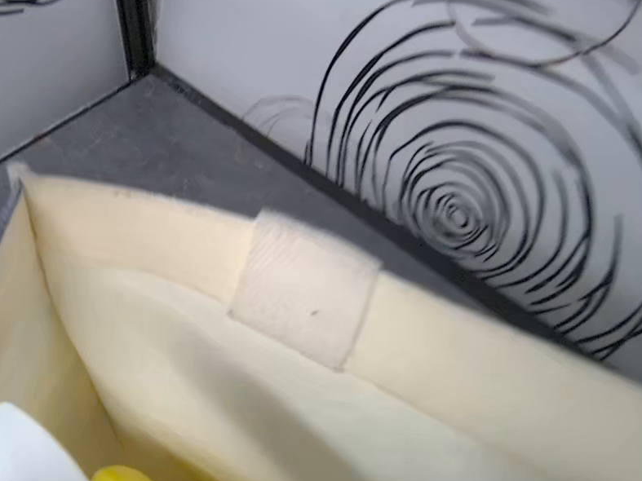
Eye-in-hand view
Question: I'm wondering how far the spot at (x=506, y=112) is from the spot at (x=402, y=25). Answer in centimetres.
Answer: ~10.1 centimetres

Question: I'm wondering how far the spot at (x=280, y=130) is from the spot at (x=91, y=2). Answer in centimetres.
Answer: ~26.7 centimetres

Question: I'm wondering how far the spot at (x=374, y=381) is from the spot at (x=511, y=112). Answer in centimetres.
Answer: ~34.9 centimetres

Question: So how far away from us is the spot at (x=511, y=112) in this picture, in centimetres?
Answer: ~46.4 centimetres

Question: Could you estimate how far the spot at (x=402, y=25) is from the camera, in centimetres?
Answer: ~48.3 centimetres

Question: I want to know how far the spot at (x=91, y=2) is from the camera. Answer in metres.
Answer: ~0.610 metres

